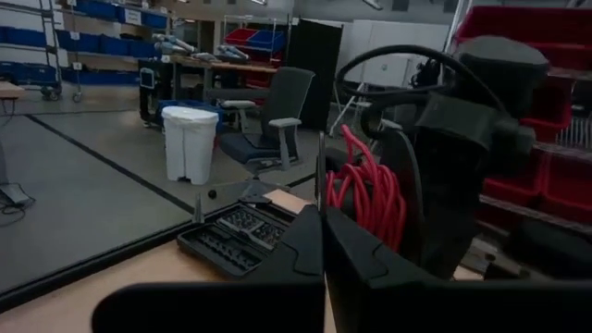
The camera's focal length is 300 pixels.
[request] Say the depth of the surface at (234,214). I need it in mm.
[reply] approximately 656 millimeters
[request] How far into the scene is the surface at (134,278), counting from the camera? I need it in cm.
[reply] approximately 46.2 centimeters
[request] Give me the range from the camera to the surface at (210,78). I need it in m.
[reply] approximately 3.442 meters
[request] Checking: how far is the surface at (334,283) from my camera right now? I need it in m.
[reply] approximately 0.085 meters
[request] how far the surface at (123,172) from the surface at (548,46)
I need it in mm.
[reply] approximately 2970 millimeters
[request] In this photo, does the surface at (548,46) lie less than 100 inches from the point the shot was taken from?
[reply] yes
